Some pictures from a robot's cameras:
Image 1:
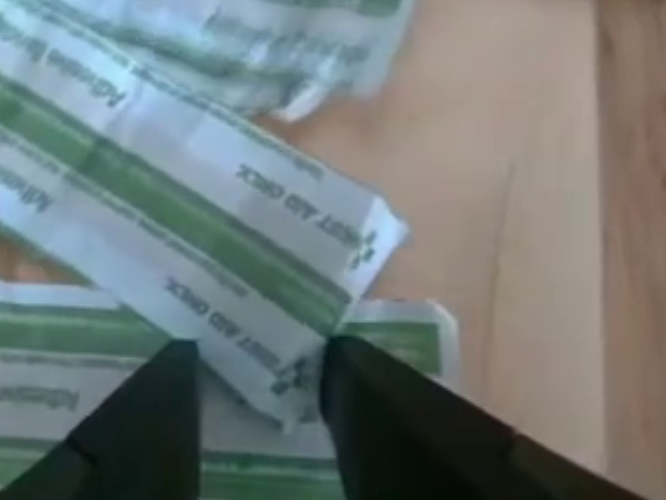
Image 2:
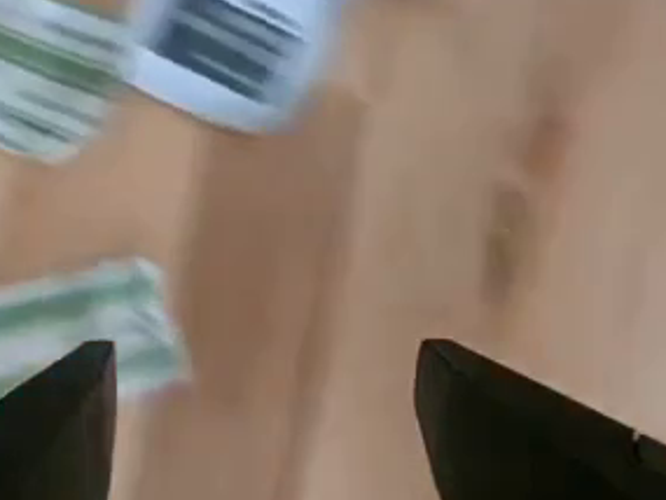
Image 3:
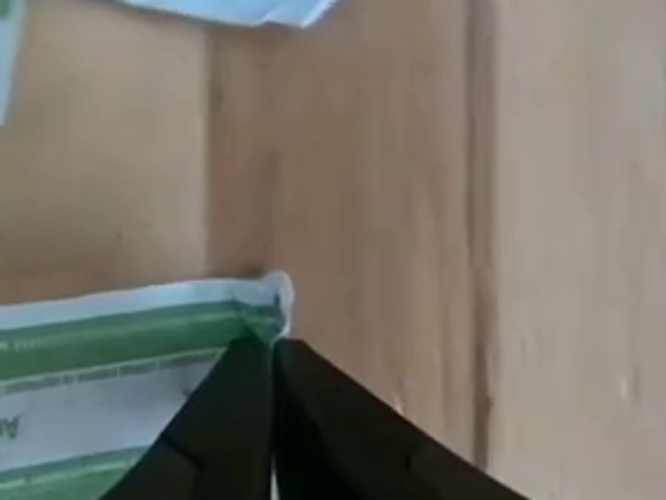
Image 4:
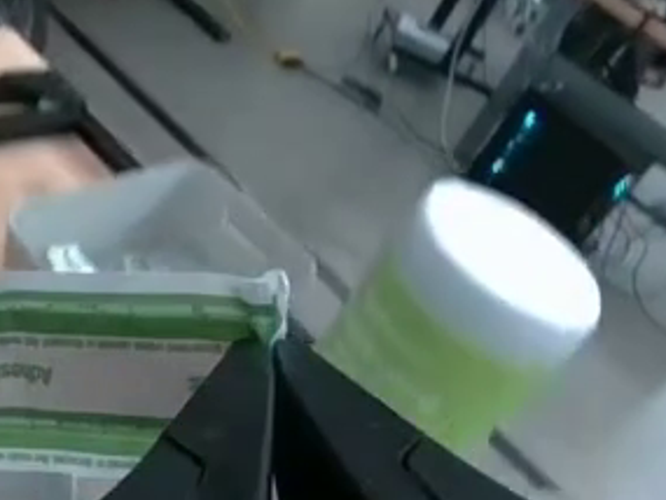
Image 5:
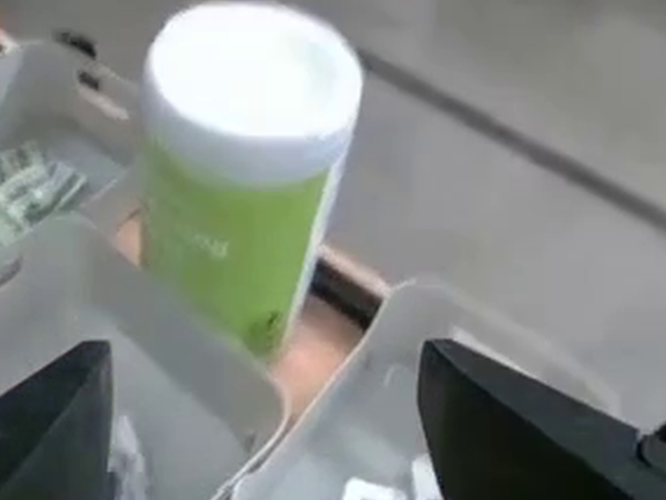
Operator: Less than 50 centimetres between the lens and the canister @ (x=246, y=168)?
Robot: Yes
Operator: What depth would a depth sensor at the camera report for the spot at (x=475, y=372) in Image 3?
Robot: ~10.9 centimetres
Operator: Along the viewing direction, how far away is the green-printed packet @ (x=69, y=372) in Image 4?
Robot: ~11.0 centimetres
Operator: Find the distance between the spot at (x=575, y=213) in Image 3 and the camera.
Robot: ~10.8 centimetres
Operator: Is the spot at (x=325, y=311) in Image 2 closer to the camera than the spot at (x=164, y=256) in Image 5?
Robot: Yes
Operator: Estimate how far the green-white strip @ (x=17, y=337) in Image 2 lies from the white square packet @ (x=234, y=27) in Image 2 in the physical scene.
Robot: ~10.1 centimetres
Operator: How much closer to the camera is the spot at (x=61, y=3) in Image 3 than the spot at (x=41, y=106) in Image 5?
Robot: 48.9 centimetres
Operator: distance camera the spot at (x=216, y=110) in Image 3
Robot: ~9.5 centimetres
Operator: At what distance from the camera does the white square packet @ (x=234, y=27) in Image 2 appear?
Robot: ~19.4 centimetres
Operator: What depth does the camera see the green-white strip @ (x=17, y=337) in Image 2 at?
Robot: ~19.4 centimetres
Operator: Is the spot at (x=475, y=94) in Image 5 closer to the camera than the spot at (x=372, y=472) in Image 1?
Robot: No
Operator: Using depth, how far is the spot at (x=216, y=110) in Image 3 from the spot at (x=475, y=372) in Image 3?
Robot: ~5.1 centimetres
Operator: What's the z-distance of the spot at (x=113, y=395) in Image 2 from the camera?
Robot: ~9.8 centimetres
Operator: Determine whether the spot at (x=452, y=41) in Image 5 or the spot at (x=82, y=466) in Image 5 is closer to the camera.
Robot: The spot at (x=82, y=466) in Image 5
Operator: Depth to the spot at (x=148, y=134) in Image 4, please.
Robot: ~234.6 centimetres
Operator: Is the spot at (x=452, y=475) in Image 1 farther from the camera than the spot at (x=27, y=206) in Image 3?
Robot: No
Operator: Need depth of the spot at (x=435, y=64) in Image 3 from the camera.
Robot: ~10.0 centimetres
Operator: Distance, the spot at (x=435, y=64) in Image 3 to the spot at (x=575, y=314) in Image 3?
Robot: ~4.0 centimetres
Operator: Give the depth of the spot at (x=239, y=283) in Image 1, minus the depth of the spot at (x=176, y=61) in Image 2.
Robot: -9.2 centimetres
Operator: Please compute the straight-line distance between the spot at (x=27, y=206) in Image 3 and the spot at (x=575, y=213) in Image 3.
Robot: ~7.3 centimetres
